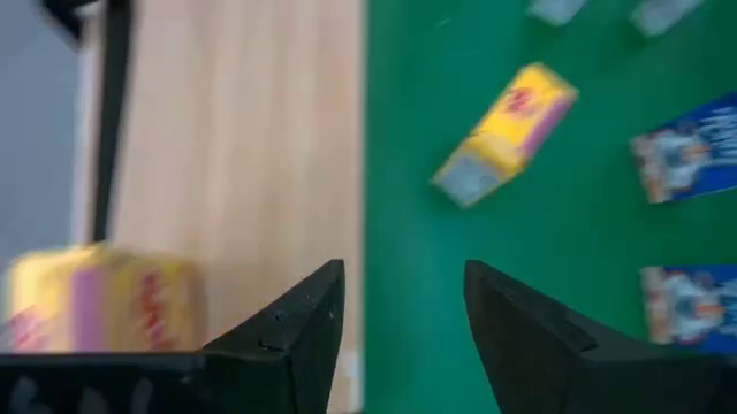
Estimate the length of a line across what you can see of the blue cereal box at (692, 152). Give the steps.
Physical size ≈ 7.2 cm
Endpoints: (683, 116), (704, 194)
Size in the image = √((704 - 683)² + (194 - 116)²) = 81 px
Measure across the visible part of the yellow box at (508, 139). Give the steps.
Physical size ≈ 4.3 cm
Endpoints: (482, 118), (531, 158)
Size in the image = √((531 - 482)² + (158 - 118)²) = 63 px
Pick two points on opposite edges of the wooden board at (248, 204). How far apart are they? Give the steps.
Physical size ≈ 19.8 cm
Endpoints: (113, 204), (361, 205)
Size in the image = √((361 - 113)² + (205 - 204)²) = 248 px
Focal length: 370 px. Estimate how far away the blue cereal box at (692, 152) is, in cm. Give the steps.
Distance from the camera = focal length · physical size / size in the image = 370 · 7.2 / 81 = 32.9 cm
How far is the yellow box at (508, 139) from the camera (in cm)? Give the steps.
Distance from the camera = focal length · physical size / size in the image = 370 · 4.3 / 63 = 25.3 cm
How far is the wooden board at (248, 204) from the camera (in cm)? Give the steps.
Distance from the camera = focal length · physical size / size in the image = 370 · 19.8 / 248 = 29.5 cm
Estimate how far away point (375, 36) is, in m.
0.39
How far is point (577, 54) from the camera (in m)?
0.41
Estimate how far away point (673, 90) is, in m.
0.41
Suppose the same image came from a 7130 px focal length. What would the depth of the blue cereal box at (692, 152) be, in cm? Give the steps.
Distance from the camera = focal length · physical size / size in the image = 7130 · 7.2 / 81 = 633.8 cm
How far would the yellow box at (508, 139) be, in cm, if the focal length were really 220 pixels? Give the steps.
Distance from the camera = focal length · physical size / size in the image = 220 · 4.3 / 63 = 15.0 cm
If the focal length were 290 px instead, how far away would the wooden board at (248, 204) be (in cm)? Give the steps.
Distance from the camera = focal length · physical size / size in the image = 290 · 19.8 / 248 = 23.2 cm
